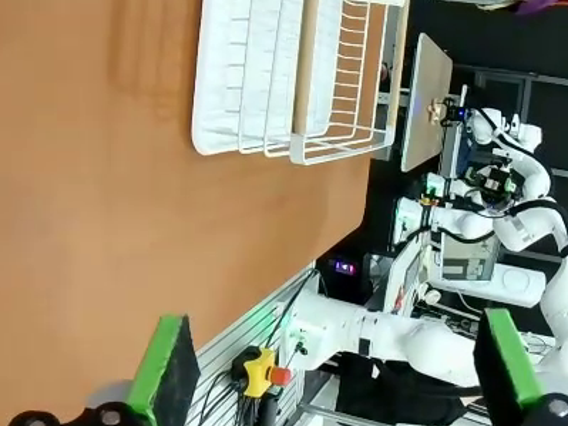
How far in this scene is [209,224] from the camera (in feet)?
2.081

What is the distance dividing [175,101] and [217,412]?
0.646 m

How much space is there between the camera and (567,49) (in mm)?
4215

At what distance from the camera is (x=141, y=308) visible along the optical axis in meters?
0.532

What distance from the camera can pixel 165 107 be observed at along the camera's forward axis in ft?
1.671

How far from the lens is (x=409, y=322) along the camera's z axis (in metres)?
1.164

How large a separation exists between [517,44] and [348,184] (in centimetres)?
421.2

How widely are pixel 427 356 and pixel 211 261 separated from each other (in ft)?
2.006

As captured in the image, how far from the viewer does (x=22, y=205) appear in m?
0.364

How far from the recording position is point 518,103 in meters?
4.544

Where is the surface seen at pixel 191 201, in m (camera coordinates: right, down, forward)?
(-0.106, -0.012, 0.587)

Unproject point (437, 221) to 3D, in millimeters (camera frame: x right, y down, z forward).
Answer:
(670, 42, 2189)

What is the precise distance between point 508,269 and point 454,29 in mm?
2437

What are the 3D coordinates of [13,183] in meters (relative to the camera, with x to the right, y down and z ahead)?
(-0.204, -0.020, 0.352)

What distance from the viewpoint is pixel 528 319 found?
4733 mm

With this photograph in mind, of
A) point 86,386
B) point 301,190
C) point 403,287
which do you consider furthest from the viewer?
point 403,287

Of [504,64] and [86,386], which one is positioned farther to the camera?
[504,64]

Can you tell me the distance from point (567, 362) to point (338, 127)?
71.2cm

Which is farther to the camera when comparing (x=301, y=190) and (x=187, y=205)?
(x=301, y=190)

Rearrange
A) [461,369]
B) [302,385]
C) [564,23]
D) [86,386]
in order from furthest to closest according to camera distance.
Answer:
[564,23] → [302,385] → [461,369] → [86,386]

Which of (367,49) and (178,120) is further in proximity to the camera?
(367,49)

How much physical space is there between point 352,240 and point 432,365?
4.385ft

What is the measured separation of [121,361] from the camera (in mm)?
513
